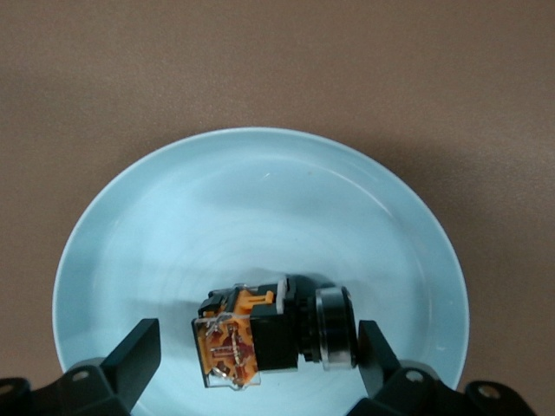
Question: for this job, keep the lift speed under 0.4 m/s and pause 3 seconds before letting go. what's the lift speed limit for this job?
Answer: the lift speed limit is 0.4 m/s.

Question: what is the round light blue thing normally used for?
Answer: it's normally used for serving or holding food.

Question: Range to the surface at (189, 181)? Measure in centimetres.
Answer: 14.9 cm

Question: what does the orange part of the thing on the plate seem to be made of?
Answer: plastic

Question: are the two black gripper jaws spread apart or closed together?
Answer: the jaws are spread apart.

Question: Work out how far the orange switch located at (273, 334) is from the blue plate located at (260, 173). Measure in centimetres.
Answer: 6.8 cm

